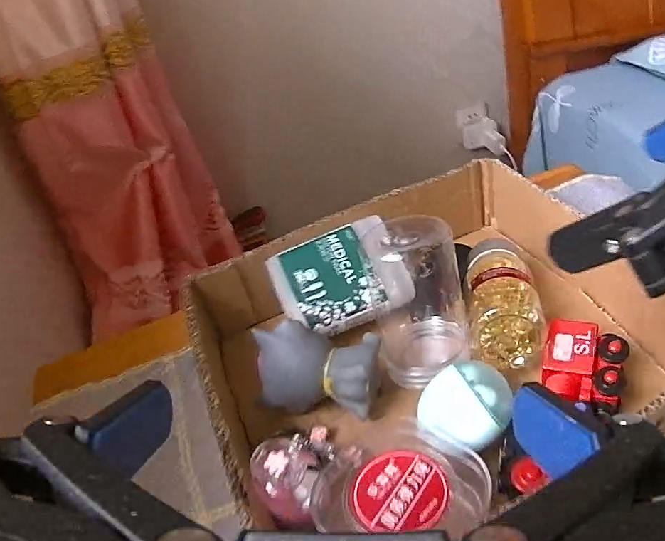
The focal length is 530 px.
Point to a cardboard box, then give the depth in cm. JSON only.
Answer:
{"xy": [519, 192], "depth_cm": 37.1}

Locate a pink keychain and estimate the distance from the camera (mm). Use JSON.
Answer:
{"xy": [288, 467], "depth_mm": 232}

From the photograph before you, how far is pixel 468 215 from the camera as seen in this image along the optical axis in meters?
0.420

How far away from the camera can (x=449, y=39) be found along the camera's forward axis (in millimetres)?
1054

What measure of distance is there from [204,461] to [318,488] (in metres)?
0.116

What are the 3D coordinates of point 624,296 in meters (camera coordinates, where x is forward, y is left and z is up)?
(0.293, -0.180, -0.017)

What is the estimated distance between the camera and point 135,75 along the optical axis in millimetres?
627

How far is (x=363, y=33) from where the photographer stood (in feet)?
3.278

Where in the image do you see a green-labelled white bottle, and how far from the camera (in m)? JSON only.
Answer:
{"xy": [338, 274], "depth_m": 0.342}

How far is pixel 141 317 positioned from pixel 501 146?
0.852 meters

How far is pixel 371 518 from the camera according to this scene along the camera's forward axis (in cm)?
21.3

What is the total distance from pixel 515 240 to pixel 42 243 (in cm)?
61.2

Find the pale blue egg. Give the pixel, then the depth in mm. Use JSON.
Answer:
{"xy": [464, 404], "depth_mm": 251}

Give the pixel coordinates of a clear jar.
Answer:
[420,295]

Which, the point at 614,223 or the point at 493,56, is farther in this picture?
the point at 493,56

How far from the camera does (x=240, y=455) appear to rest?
0.250 m

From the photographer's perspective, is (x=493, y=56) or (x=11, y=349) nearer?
(x=11, y=349)

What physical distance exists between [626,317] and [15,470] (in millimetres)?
327

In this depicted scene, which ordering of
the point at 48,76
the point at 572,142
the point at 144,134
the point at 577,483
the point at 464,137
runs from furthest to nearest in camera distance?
1. the point at 464,137
2. the point at 572,142
3. the point at 144,134
4. the point at 48,76
5. the point at 577,483

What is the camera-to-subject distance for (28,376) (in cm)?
49.7

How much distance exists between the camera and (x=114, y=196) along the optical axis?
69.5cm

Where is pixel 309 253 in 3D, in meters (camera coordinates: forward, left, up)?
(0.346, 0.015, 0.011)

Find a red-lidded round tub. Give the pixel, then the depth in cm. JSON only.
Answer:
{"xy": [397, 490], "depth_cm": 22.1}
